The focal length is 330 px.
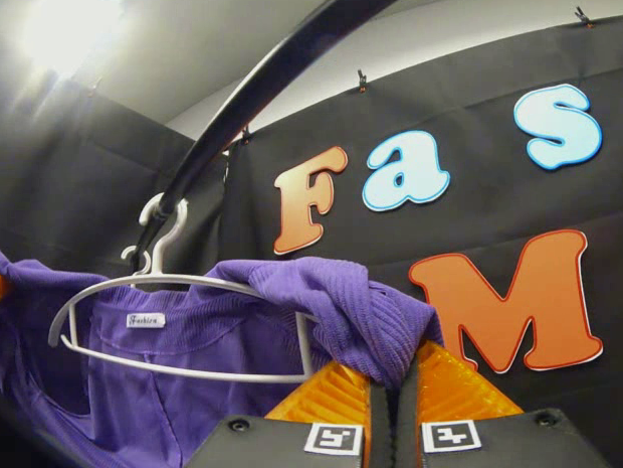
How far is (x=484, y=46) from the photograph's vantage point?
719 millimetres

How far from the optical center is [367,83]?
101.3 cm

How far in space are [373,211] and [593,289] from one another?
565mm

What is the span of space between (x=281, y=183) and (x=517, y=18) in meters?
1.628

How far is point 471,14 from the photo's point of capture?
1298 mm

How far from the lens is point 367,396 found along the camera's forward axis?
95mm

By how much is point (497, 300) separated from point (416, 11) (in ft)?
7.020

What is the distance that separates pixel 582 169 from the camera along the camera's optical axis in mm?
472

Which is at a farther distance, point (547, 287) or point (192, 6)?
point (192, 6)

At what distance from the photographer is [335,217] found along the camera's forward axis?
900 millimetres

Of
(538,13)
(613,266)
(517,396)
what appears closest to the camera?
(613,266)

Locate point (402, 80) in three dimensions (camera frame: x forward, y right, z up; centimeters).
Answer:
(90.4, 27.8, 56.8)

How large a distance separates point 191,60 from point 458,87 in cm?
225.7

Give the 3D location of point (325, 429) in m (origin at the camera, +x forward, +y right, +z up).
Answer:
(0.073, 0.000, -0.060)

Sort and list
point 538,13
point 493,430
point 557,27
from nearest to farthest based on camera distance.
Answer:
point 493,430, point 557,27, point 538,13

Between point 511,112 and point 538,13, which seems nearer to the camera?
point 511,112

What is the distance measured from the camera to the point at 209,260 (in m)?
1.243

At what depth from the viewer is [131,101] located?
2522 mm

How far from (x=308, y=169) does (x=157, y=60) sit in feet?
6.967

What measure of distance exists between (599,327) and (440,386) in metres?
0.571

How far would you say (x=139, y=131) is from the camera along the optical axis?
115.8 cm

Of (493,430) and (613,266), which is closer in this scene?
(493,430)

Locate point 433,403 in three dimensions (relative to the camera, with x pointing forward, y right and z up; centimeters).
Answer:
(8.5, 3.4, -6.3)
